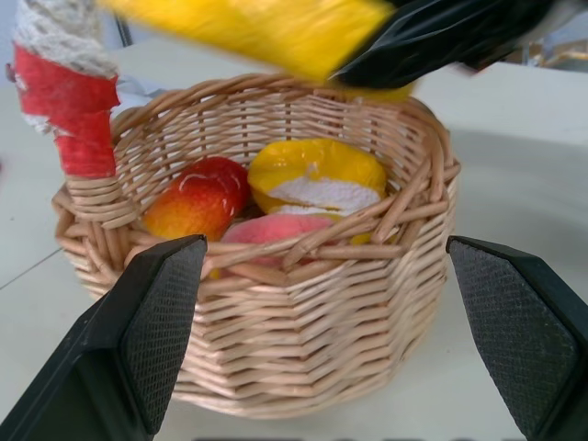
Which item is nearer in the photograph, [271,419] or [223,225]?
[271,419]

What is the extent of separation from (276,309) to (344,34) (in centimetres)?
9.6

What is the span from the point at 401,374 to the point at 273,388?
0.226 feet

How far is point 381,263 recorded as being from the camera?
0.130 meters

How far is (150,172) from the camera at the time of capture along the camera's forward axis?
9.80 inches

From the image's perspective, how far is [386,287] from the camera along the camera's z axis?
13.9 centimetres

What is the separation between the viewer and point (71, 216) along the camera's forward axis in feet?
0.490

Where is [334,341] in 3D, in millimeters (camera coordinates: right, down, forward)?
(17, 51, 153)

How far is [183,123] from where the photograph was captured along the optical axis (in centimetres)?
26.1

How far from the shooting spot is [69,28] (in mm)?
94

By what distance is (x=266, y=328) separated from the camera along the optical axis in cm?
13.8

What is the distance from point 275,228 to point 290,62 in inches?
3.72

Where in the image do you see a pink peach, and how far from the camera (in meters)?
[276, 229], 0.195 meters

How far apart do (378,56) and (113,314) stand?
103mm

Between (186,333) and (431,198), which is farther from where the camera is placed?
(431,198)

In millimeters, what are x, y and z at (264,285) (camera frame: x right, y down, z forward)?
(-10, 22, 125)

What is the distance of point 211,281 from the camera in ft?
0.404

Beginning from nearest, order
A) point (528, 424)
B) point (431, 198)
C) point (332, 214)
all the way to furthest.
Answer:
point (528, 424) < point (431, 198) < point (332, 214)

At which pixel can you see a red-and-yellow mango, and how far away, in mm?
[196, 197], 237 mm
